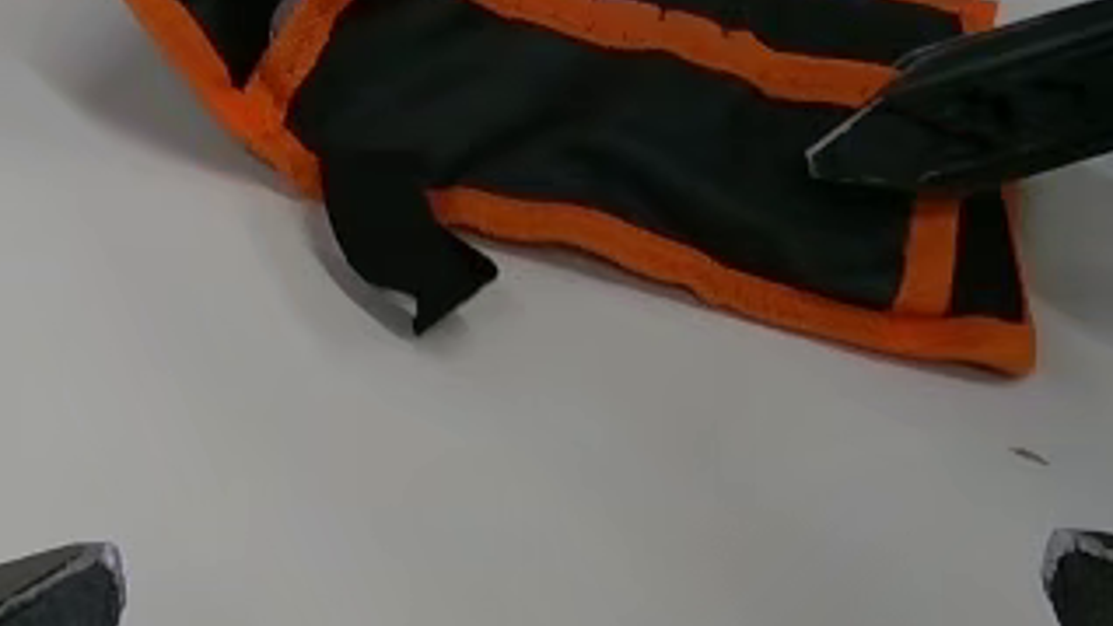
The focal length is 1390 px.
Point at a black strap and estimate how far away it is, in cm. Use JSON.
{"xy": [393, 243], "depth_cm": 25.7}
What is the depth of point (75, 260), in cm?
24.4
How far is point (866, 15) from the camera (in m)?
0.341
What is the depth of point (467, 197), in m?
0.272
